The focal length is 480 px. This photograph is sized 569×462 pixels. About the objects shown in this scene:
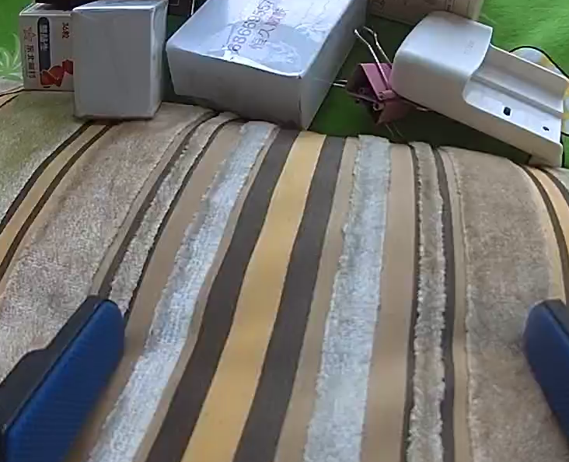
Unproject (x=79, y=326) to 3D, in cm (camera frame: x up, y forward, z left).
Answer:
(-2.2, 9.8, 4.5)

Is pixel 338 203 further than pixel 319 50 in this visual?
No

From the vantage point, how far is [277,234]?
13.3cm

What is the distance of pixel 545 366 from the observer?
93 mm

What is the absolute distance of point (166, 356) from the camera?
110 mm

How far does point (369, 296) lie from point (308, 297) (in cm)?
1.5

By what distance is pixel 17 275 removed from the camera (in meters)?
0.13

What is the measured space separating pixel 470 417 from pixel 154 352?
73mm

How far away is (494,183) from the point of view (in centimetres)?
14.8

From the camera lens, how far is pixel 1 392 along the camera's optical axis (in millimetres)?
75

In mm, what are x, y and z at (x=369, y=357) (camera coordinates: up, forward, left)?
(-29, 105, -19)

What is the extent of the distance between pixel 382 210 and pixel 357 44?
0.12 metres

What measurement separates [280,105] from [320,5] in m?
0.05

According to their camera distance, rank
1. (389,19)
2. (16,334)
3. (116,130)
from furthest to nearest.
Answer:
(389,19), (116,130), (16,334)

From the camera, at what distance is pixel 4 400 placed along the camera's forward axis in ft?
0.24

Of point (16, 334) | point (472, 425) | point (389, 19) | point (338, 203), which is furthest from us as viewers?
point (389, 19)

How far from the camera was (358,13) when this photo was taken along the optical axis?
21.6 cm

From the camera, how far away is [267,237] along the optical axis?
5.22 inches

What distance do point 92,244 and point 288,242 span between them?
59mm

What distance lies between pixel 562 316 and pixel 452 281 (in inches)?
1.26

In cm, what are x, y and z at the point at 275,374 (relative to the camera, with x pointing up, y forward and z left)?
(-3.2, 10.4, 0.2)

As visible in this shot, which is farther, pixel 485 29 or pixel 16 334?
pixel 485 29

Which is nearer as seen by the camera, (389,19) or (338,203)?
(338,203)
